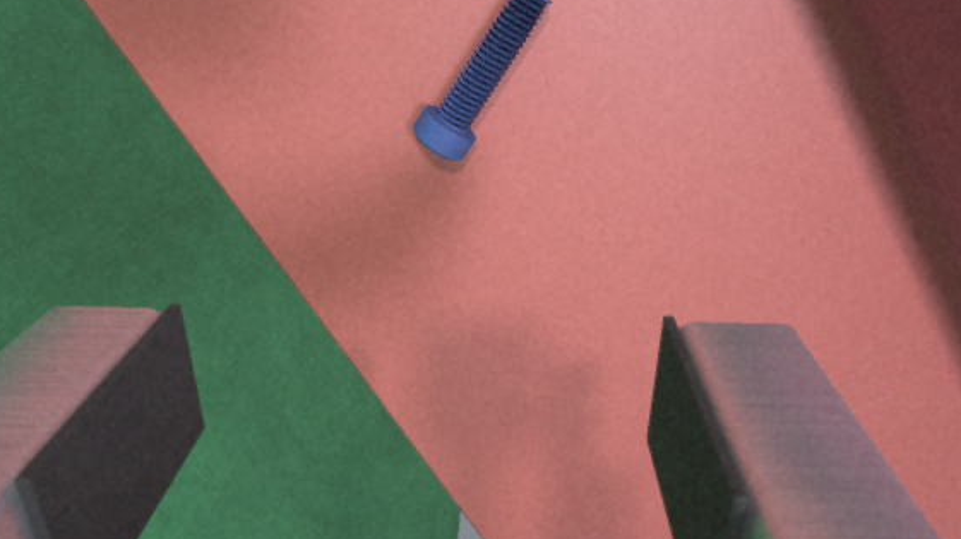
How far is the bolt at (480, 77) from where the fingertips are? Answer: 0.139 meters.
Determine if the end effector, advanced 0.26 meters along its pointing direction, would still be short of the spot at pixel (278, 238). Answer yes or no. Answer: No.
In image terms, is the spot at pixel (278, 238) left of the end effector? Answer yes or no. Answer: Yes.
